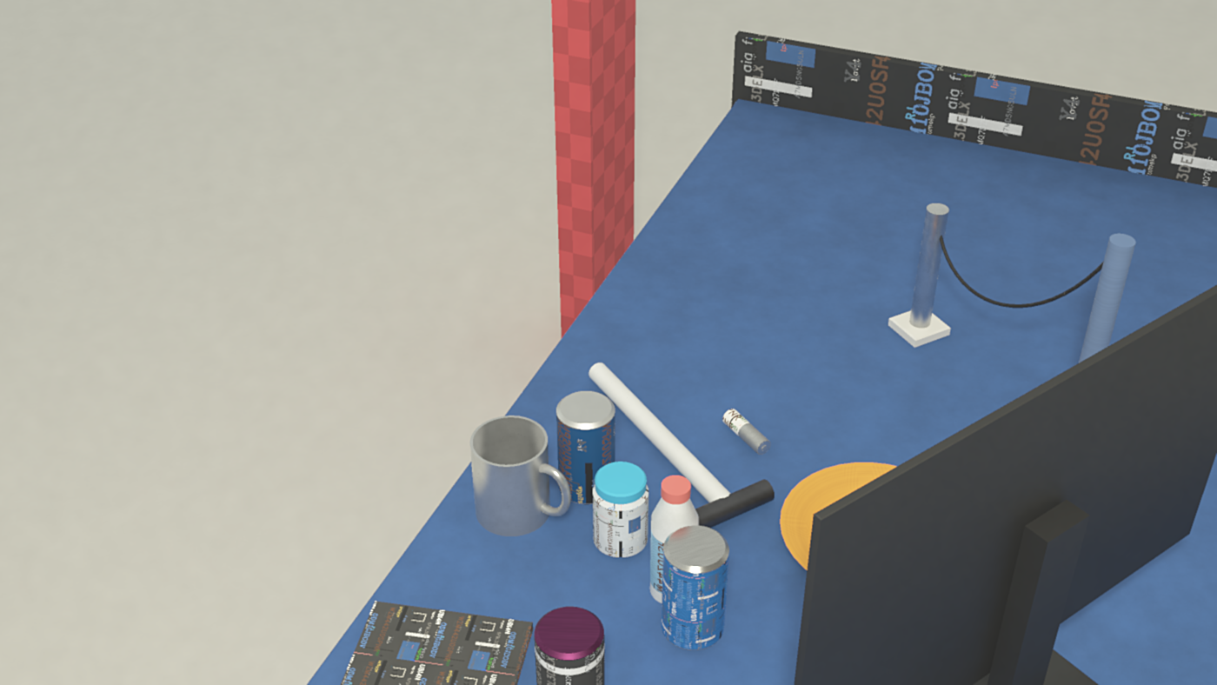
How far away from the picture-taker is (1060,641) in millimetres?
1490

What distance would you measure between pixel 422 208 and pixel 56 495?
4.112ft

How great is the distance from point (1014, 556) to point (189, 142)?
3246 mm

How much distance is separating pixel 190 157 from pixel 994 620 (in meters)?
3.144

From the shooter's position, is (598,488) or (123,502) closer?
(598,488)

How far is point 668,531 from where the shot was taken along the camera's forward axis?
1.467m

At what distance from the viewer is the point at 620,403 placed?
177.5 cm

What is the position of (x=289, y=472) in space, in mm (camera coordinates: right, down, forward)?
(-652, 265, 2921)

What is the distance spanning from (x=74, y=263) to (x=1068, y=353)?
8.344 feet

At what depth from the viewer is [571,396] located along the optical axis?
162.0cm

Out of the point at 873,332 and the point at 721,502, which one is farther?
the point at 873,332

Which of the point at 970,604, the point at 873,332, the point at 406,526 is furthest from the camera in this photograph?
the point at 406,526

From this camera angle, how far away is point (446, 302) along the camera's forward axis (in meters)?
3.397

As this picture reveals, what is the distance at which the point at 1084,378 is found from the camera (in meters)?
1.161

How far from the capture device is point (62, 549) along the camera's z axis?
2747 millimetres

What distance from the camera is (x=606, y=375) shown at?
1.807 meters

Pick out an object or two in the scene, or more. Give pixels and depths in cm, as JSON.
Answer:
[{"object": "hammer", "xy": [682, 457], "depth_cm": 168.4}, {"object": "jar", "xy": [620, 509], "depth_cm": 153.7}]

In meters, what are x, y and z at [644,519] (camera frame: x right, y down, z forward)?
(0.039, 0.193, 1.565)
